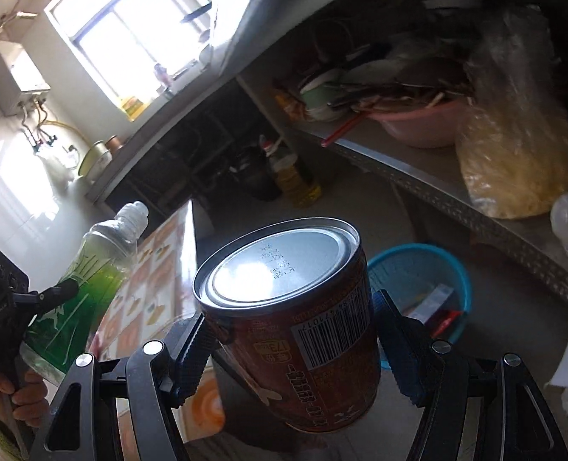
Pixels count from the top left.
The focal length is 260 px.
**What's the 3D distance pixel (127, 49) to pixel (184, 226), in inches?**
64.5 in

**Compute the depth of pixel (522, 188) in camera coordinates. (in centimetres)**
20.8 cm

